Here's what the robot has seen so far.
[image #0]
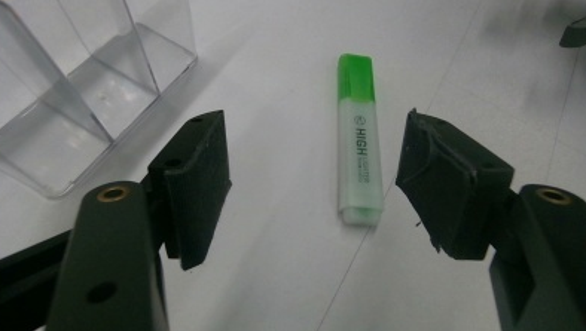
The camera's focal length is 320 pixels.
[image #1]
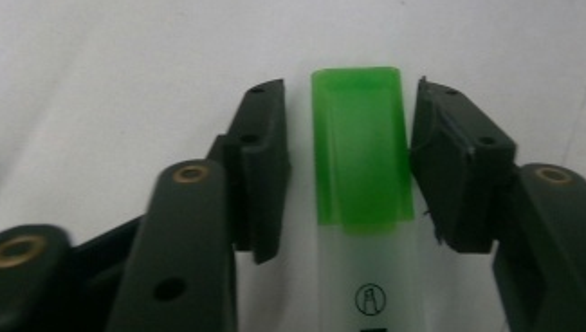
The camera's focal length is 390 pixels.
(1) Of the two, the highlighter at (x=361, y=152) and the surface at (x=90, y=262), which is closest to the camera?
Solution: the surface at (x=90, y=262)
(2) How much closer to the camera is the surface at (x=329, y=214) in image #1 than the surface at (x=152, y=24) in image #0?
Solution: 7.8 cm
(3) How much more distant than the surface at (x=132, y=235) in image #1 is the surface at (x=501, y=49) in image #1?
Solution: around 3.5 cm
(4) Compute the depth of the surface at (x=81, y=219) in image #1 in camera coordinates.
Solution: around 10.7 cm
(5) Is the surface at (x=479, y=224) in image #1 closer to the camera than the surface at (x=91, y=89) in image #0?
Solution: yes
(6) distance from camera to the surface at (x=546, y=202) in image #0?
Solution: around 7.2 cm
